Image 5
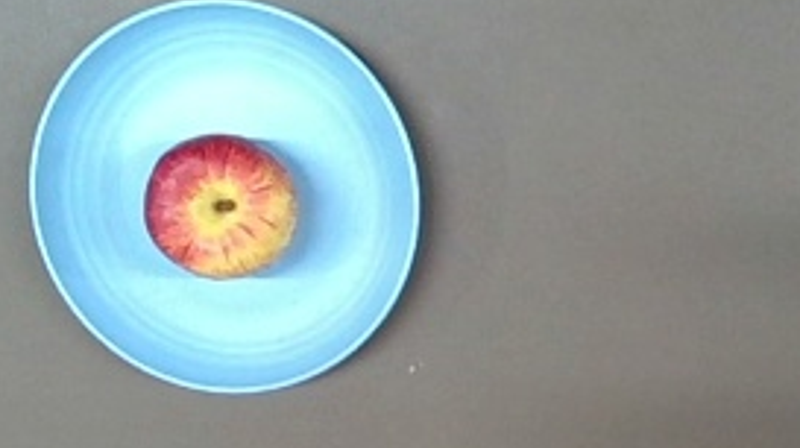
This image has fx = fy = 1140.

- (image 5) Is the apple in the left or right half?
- left
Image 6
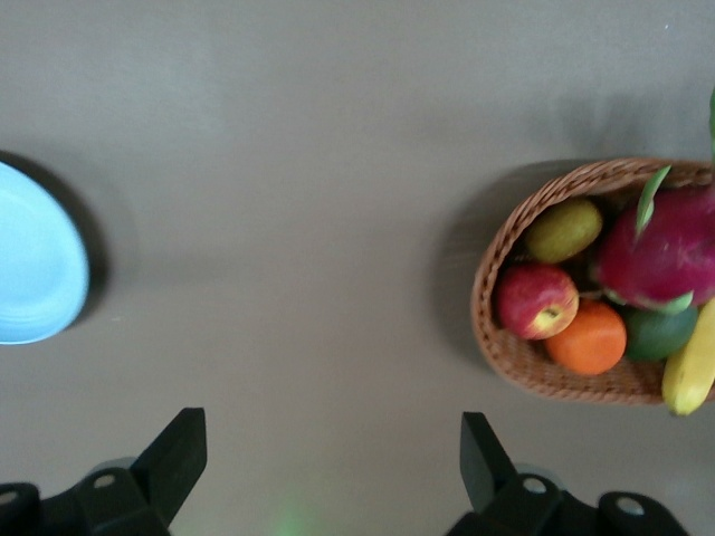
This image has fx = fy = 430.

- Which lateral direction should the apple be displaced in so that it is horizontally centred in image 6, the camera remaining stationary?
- left
